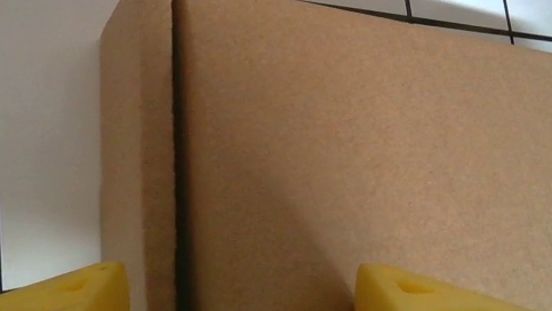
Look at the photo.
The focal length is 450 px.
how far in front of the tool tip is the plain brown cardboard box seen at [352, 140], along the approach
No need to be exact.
approx. 3 cm
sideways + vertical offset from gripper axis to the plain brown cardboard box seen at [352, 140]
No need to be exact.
right: 3 cm / up: 2 cm
